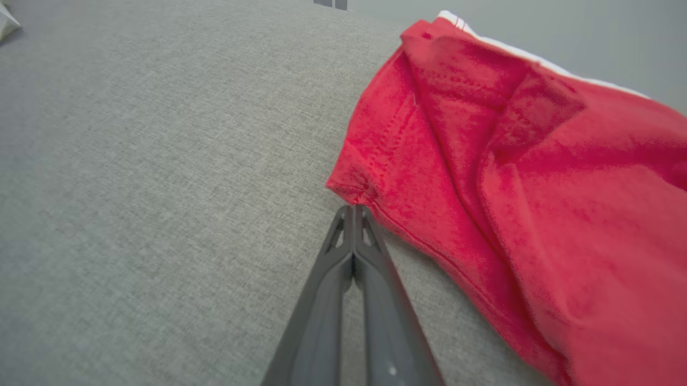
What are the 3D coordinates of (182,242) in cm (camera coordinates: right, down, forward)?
(-7.0, 2.2, 11.6)

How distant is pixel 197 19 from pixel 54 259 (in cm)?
22.5

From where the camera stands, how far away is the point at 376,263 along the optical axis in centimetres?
7.5

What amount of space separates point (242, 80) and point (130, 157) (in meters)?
0.08

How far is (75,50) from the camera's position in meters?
0.21

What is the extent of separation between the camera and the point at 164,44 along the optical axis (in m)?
0.21

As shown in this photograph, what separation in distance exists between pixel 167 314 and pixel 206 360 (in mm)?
24

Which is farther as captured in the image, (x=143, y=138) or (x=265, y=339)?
(x=143, y=138)

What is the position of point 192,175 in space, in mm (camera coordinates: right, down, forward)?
(-76, -9, 135)

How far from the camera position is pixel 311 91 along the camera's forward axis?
0.571ft

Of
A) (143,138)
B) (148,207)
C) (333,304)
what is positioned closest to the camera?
(333,304)

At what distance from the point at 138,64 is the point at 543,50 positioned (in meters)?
0.57

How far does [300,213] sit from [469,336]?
8.5 centimetres

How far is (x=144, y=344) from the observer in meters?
0.10

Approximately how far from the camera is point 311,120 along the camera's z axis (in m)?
0.16

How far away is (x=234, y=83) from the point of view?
17.7cm

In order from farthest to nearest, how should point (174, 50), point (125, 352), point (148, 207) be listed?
1. point (174, 50)
2. point (148, 207)
3. point (125, 352)

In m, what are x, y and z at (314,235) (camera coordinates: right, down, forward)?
(-0.012, 0.019, 0.119)

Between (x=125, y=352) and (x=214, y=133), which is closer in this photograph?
(x=125, y=352)

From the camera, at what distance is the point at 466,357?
0.315 feet

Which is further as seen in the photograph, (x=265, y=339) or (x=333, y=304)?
(x=265, y=339)

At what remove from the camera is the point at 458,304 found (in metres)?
0.11

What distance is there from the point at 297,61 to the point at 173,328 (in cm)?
17.8
